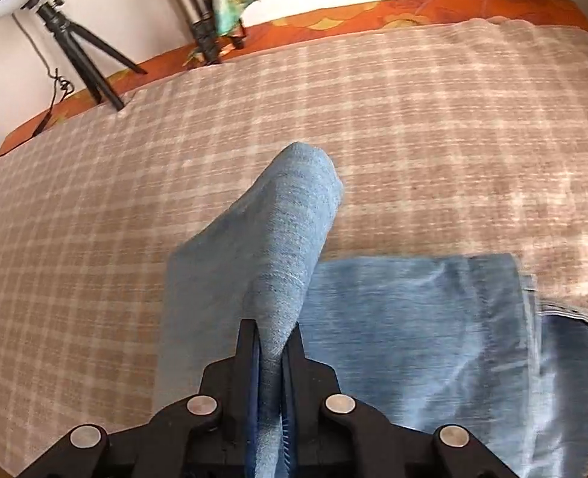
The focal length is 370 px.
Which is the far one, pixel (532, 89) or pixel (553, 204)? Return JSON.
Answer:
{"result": "pixel (532, 89)"}
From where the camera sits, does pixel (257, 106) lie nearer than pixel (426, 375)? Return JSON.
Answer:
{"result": false}
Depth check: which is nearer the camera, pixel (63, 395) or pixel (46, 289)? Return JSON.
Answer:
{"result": "pixel (63, 395)"}
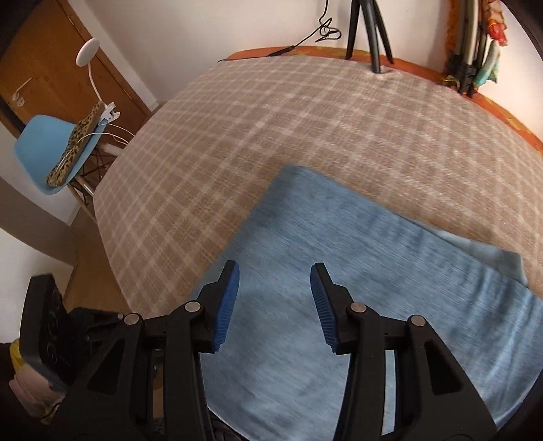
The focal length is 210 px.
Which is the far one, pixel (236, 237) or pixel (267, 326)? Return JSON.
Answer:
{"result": "pixel (236, 237)"}
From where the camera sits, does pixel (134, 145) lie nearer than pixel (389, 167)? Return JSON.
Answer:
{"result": false}
